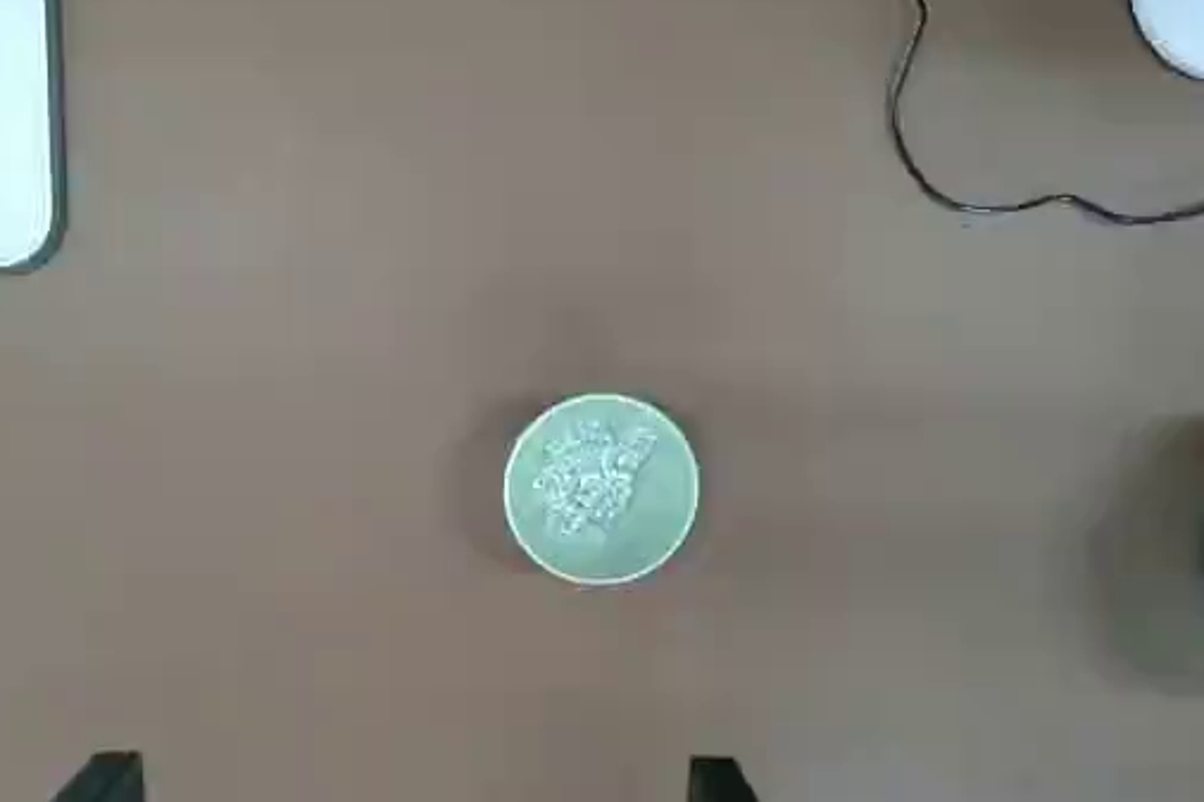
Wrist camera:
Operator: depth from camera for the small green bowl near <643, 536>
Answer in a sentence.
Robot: From the viewpoint of this photo, the small green bowl near <643, 536> is 58.1 cm away.
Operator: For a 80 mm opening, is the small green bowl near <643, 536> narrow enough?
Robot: no
